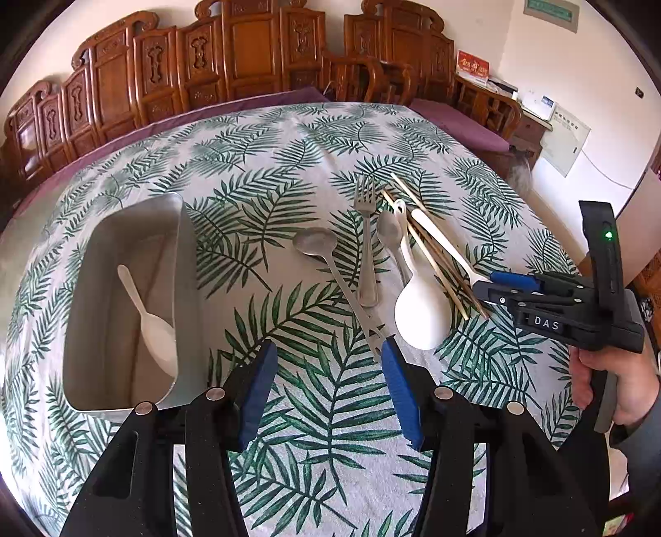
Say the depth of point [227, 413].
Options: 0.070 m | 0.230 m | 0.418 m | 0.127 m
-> 0.070 m
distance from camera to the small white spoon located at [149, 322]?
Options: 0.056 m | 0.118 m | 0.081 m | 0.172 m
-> 0.172 m
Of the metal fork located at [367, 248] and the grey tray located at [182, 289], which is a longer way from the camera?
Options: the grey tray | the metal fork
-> the metal fork
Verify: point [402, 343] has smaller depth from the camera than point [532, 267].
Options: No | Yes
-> Yes
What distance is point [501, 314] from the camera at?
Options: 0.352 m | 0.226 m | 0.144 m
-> 0.226 m
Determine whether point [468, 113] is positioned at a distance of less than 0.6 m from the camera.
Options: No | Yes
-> No
